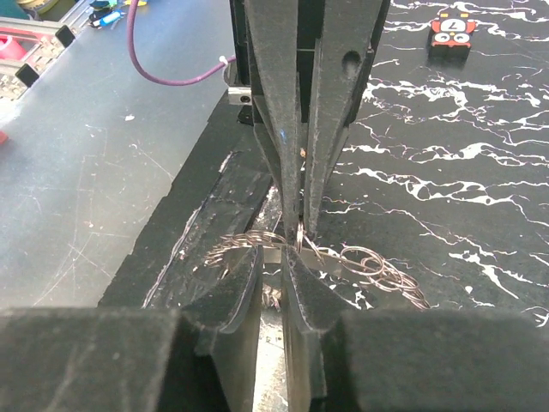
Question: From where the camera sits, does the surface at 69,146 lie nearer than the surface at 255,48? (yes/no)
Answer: No

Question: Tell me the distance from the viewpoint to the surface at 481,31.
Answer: Approx. 45.4 cm

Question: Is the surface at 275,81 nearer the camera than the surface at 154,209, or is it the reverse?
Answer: The surface at 275,81

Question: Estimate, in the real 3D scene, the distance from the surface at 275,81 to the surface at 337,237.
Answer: Approx. 23.5 cm

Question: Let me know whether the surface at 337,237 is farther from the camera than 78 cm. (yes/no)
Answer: No

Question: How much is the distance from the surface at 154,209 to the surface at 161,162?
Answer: Approx. 7.2 cm

